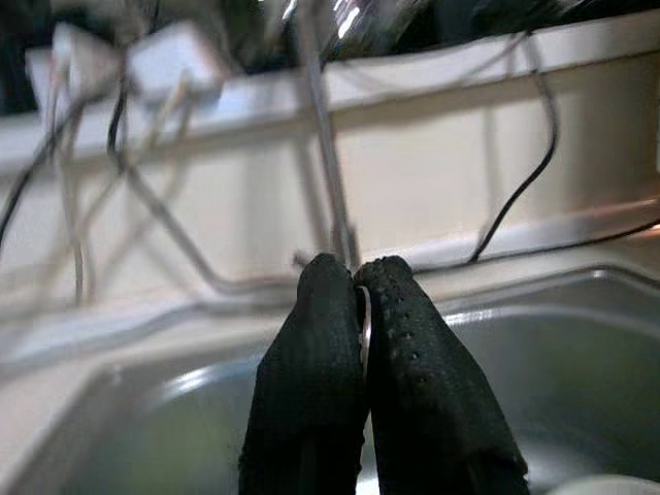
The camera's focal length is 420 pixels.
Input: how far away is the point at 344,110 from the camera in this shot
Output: around 42.6 centimetres
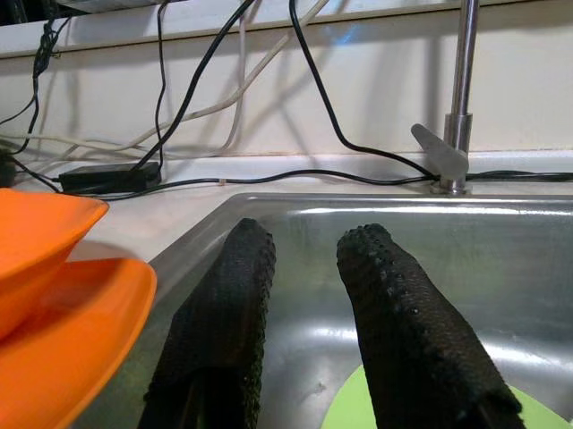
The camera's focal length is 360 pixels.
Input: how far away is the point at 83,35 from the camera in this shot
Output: around 49.5 centimetres
